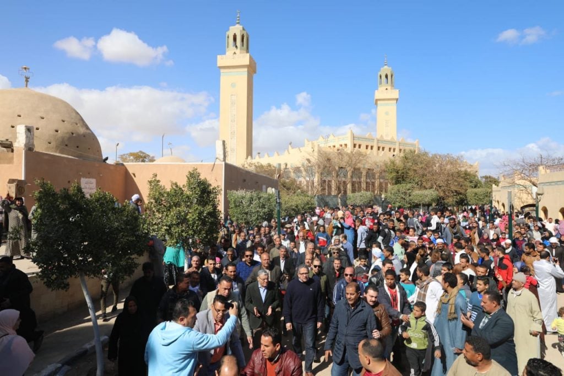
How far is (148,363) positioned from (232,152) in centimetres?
4862

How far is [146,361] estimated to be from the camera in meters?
3.29

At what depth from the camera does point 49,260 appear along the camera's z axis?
440 centimetres

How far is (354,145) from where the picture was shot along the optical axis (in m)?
47.0

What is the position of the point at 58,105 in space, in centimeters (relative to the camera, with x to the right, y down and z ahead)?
(-992, -366, 1745)

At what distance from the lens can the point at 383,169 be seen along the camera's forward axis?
4225 cm

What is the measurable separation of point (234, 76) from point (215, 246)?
4705 centimetres

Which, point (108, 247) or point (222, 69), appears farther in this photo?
point (222, 69)

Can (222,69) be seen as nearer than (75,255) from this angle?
No

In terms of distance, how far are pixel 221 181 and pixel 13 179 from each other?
9.02 m

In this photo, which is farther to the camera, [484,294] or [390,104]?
[390,104]

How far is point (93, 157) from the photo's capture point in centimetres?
1811

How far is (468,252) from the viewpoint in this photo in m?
7.49

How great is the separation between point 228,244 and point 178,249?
43.0 inches

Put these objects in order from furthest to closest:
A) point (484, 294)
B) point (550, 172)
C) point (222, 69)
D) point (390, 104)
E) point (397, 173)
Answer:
point (390, 104) → point (222, 69) → point (397, 173) → point (550, 172) → point (484, 294)

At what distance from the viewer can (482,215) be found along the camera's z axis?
819 inches

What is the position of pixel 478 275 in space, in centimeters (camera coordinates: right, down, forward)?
(286, 127, 571)

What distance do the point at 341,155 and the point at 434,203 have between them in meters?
10.9

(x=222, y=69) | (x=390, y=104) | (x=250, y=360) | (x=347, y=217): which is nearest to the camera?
(x=250, y=360)

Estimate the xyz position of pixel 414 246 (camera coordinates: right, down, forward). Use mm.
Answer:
(2866, 1257, 8500)

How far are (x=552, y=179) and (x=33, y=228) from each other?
74.1ft

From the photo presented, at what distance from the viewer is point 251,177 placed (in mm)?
24859

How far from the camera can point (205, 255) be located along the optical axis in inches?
340
